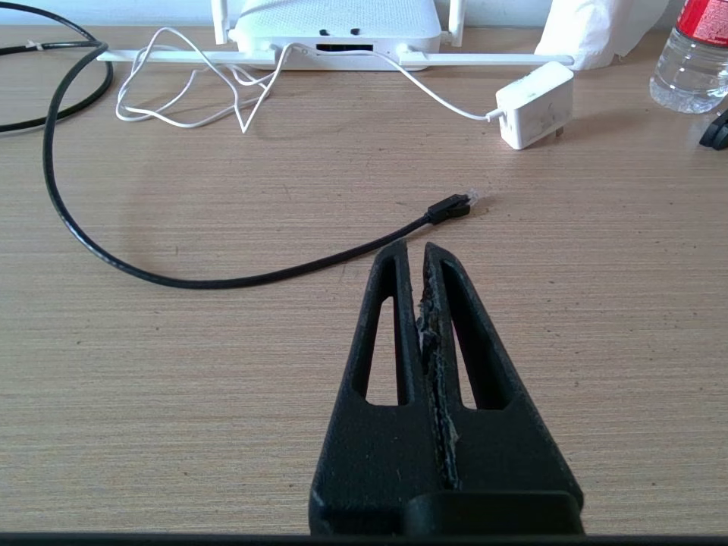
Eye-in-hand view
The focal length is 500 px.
Of the two, the white adapter and the router, which one is farther back?
the router
Could you tell me whether the white adapter would fit into a gap 1.3 inches wide?
no
